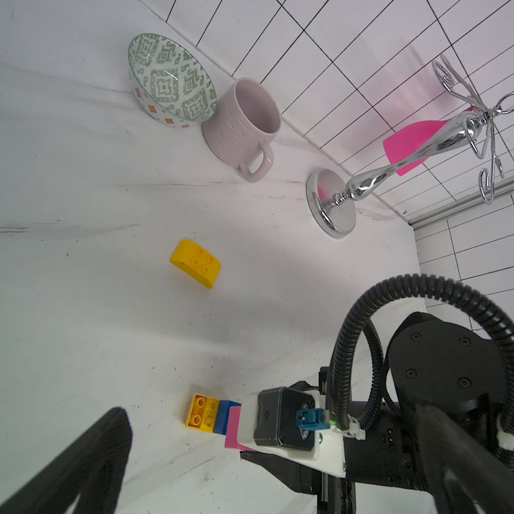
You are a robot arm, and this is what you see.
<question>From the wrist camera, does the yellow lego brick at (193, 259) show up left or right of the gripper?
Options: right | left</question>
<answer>left</answer>
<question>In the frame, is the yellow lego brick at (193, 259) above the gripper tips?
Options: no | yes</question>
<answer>yes</answer>
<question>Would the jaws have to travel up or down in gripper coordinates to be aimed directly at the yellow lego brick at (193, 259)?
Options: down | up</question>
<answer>down</answer>
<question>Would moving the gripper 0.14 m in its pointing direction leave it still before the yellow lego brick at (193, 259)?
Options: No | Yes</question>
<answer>Yes</answer>
